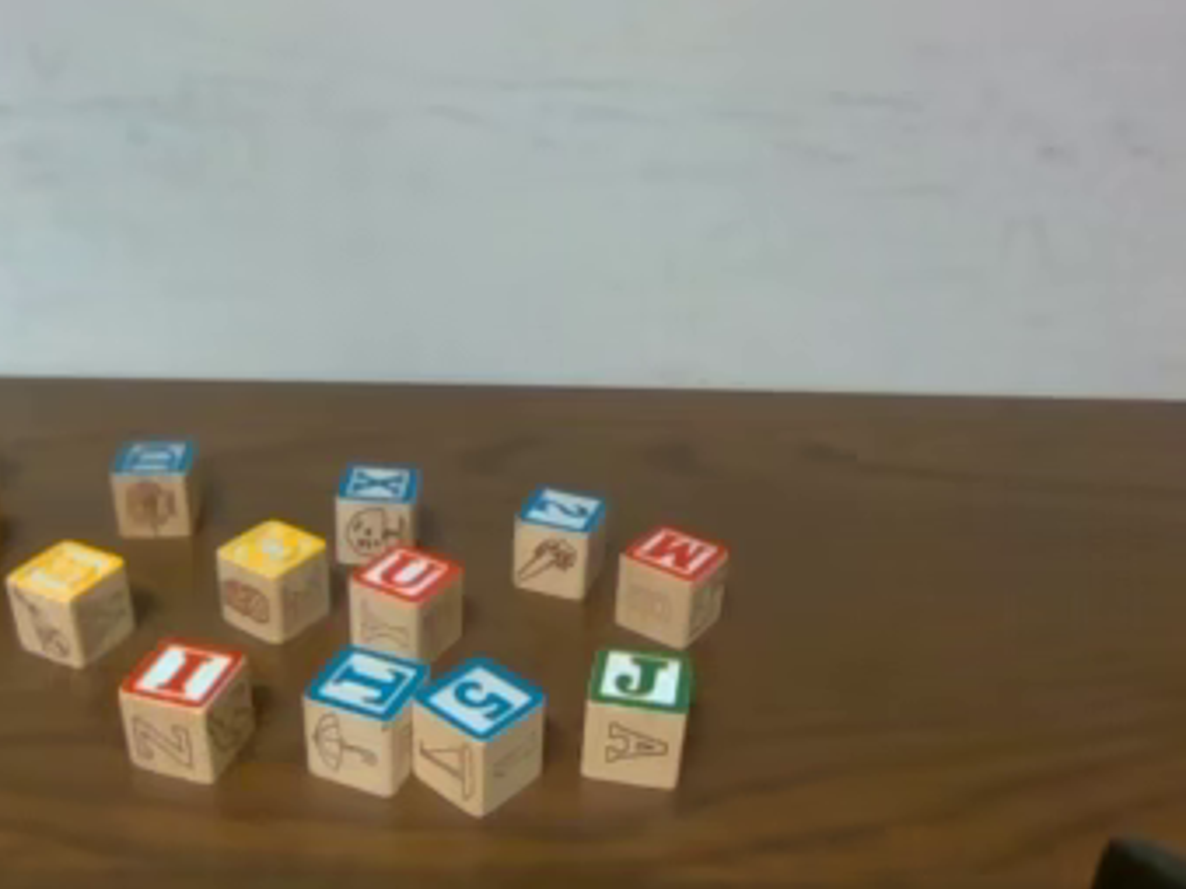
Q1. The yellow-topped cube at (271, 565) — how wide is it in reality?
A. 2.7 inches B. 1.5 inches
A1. B.

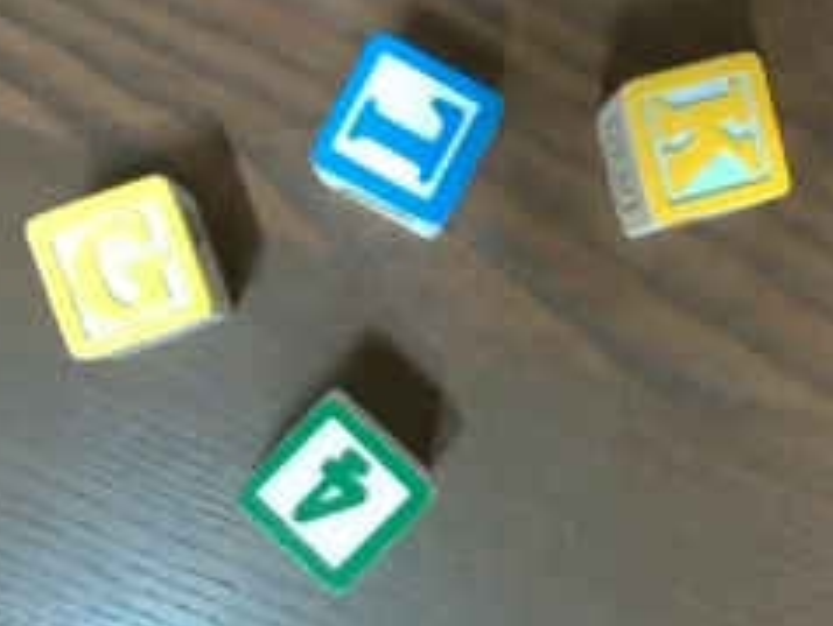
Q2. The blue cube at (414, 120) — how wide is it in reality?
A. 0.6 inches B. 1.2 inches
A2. B.

